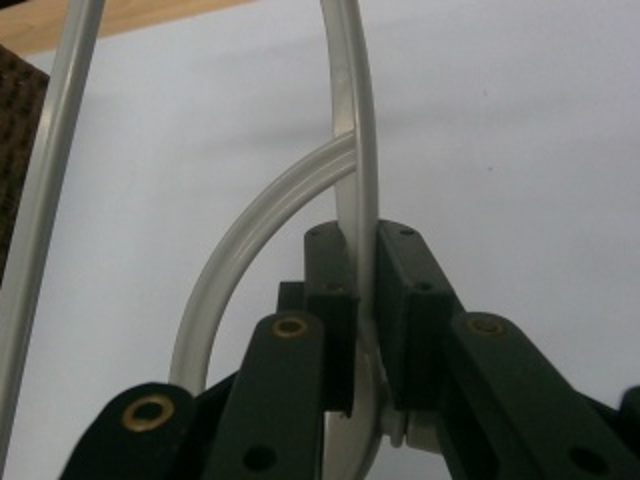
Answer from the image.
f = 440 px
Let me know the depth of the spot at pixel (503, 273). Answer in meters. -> 0.18 metres.
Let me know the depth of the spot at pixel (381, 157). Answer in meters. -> 0.22 metres.
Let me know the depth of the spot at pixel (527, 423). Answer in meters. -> 0.05 metres.
